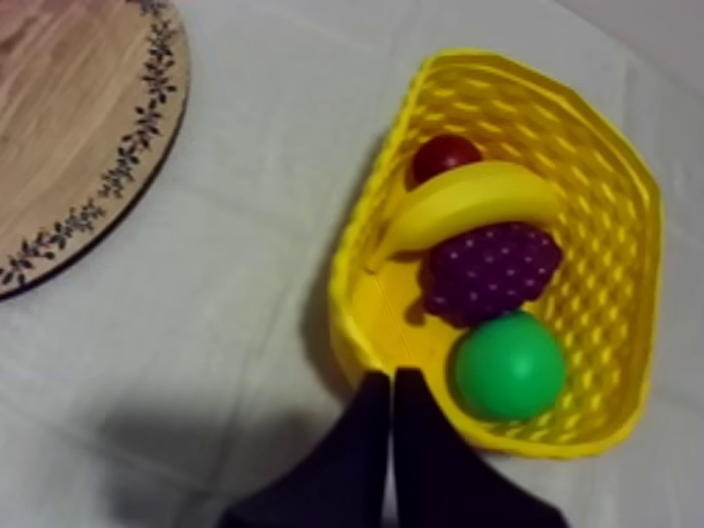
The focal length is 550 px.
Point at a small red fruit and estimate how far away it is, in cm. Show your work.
Pixel: (443, 156)
Edges: (411, 167), (471, 143)
Size in the image = sqrt((471 - 411)**2 + (167 - 143)**2) = 65 px
Real size ~ 4.2 cm
Depth = focal length * real size / size in the image = 550 * 4.2 / 65 = 35.5 cm
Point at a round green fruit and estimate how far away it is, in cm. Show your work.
Pixel: (509, 367)
Edges: (454, 398), (560, 345)
Size in the image = sqrt((560 - 454)**2 + (398 - 345)**2) = 119 px
Real size ~ 7.0 cm
Depth = focal length * real size / size in the image = 550 * 7.0 / 119 = 32.4 cm
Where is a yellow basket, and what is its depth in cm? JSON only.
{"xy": [630, 281], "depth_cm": 31.8}
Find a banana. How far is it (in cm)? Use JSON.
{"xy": [467, 205], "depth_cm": 31.5}
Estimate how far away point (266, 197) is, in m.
0.333
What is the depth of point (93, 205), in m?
0.279
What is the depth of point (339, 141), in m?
0.364
